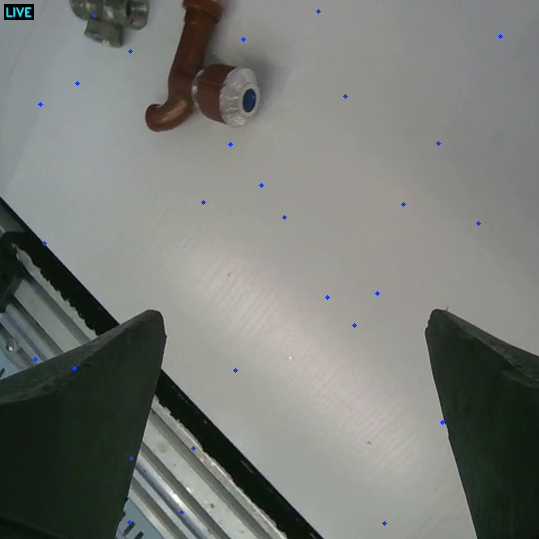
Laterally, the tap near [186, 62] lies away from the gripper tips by 76 millimetres left.
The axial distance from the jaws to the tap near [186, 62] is 223 millimetres.
